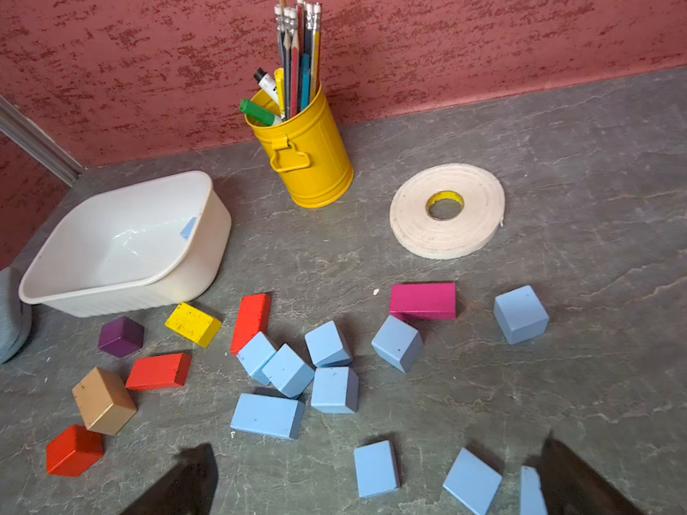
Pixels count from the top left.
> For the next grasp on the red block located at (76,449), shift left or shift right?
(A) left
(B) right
(A)
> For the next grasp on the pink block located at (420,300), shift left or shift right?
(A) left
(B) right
(B)
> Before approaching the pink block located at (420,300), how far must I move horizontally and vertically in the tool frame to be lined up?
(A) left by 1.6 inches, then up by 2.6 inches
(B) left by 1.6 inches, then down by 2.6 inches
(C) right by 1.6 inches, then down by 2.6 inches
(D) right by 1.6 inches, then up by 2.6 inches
(C)
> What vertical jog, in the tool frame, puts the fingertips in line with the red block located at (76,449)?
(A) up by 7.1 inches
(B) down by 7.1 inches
(B)
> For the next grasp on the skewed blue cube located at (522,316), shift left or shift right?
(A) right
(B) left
(A)
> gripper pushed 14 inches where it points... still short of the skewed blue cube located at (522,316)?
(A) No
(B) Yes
(A)
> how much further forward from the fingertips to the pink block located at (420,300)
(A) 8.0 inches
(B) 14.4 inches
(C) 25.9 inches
(A)
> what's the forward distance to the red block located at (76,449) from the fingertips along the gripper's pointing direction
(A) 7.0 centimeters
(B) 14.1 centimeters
(B)
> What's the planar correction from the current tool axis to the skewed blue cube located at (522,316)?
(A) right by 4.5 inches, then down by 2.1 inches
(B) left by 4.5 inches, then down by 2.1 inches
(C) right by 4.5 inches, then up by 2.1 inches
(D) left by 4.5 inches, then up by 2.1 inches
(A)
